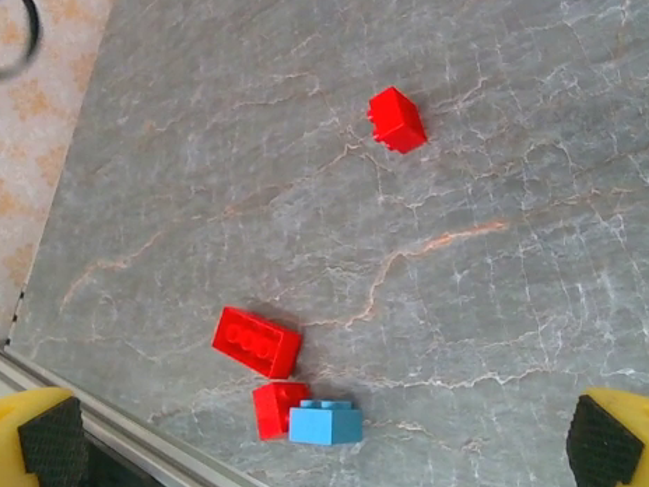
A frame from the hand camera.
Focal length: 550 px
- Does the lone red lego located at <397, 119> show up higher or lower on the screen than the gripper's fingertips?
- In the photo, the lone red lego located at <397, 119> appears higher than the gripper's fingertips.
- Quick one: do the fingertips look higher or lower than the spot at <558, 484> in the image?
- In the image, the fingertips appear higher than the spot at <558, 484>.
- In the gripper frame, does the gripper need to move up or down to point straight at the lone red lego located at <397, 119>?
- It's down.
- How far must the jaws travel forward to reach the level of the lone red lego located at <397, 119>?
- It's 26.4 cm.
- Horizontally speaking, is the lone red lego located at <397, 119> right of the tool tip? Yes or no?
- Yes
